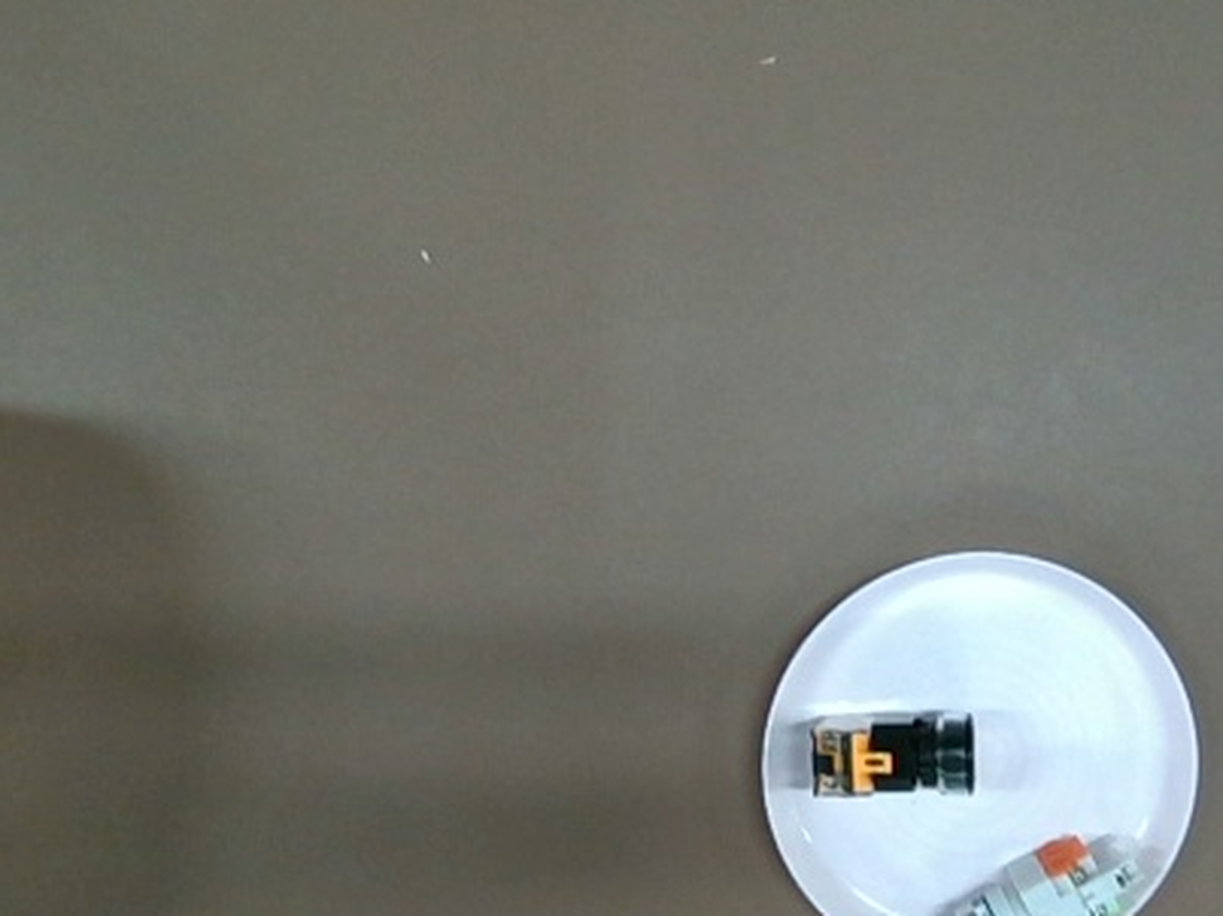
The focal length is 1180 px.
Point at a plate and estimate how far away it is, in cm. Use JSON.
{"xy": [1012, 641], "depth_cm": 50.7}
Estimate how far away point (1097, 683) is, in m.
0.507
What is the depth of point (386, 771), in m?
0.524
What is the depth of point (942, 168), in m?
0.492
